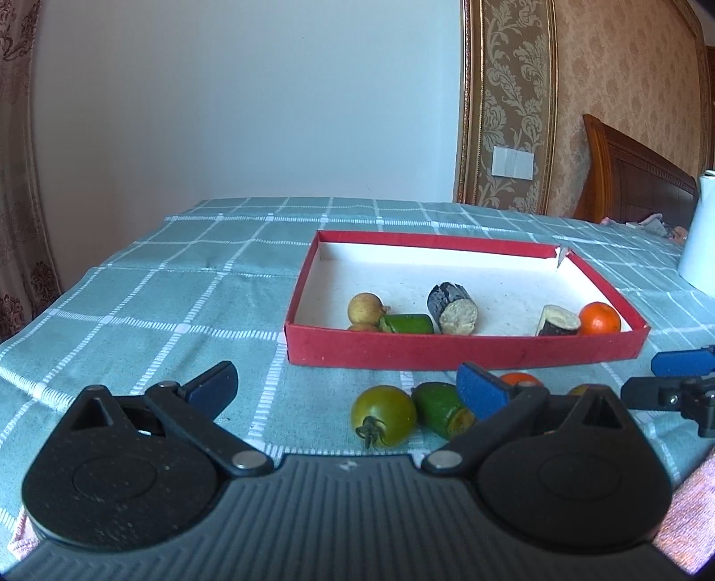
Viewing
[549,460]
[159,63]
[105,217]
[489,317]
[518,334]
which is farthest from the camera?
[105,217]

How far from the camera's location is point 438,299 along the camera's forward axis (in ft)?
0.84

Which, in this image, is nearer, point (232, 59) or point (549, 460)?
point (549, 460)

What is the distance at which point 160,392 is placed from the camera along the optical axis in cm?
8.4

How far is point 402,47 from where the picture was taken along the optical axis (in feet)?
2.42

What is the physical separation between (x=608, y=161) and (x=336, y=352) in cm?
134.7

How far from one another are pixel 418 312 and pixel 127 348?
0.25 m

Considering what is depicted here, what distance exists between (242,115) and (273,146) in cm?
11.8

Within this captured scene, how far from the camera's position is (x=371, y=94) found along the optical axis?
789 mm

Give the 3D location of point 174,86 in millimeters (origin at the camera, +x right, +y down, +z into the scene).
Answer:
(-448, -508, 667)

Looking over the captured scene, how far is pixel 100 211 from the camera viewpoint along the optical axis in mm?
738

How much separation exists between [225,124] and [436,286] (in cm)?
74.4

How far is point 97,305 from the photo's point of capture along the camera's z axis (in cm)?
27.7

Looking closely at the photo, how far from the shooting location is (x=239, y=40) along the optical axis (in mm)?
658

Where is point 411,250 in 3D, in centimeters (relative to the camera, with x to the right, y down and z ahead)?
(7.3, -3.8, 37.6)

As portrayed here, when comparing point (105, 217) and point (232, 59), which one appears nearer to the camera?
point (232, 59)

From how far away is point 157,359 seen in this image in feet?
0.71

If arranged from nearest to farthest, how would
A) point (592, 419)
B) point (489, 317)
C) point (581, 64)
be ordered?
point (592, 419)
point (489, 317)
point (581, 64)

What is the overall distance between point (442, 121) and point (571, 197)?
675mm

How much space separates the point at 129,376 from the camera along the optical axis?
7.70 inches

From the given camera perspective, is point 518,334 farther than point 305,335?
Yes

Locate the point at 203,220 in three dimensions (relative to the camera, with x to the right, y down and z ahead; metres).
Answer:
(-0.252, -0.111, 0.541)

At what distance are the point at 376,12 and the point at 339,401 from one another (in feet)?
3.10
